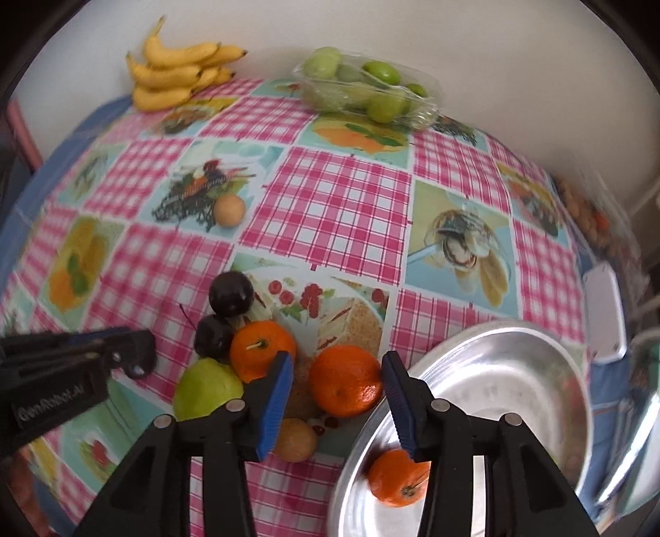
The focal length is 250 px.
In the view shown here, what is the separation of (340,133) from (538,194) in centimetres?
29.5

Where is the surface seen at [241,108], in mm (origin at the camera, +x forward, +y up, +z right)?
(260, 247, -127)

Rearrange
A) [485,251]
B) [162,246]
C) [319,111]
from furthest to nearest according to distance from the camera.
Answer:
1. [319,111]
2. [485,251]
3. [162,246]

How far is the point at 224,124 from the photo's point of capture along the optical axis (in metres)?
0.24

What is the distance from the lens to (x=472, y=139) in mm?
285

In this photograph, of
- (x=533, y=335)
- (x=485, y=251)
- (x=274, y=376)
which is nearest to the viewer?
(x=274, y=376)

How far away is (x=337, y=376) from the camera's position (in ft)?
0.38

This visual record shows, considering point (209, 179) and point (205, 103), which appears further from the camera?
point (205, 103)

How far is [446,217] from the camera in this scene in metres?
0.21

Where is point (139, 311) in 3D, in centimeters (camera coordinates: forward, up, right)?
(15.1, -1.6, -14.9)

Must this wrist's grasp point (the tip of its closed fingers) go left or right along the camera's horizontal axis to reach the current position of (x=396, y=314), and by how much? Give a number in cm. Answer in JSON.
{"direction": "right", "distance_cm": 4.1}

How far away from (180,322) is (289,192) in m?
0.14

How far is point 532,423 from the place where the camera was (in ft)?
0.47

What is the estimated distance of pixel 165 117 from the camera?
9.93 inches

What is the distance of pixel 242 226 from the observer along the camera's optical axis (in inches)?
7.32

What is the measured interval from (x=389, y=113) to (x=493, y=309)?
241 mm

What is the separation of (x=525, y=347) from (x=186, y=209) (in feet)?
0.98

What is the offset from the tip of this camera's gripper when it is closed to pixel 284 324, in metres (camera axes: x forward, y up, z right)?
(0.032, 0.015, -0.034)

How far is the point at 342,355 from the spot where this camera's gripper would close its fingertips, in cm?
1.0

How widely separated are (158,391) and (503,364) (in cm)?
24.9

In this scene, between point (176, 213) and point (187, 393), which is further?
point (176, 213)

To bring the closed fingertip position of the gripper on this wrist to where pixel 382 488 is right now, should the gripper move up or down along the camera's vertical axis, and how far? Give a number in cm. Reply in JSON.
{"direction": "down", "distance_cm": 7.0}

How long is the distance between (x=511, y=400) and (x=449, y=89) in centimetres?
41.1

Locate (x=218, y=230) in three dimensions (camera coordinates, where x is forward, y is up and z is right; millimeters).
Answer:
(182, 48, -93)

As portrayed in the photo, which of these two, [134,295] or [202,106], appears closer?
[134,295]

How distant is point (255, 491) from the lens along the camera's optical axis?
11.6cm

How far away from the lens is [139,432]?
0.12 meters
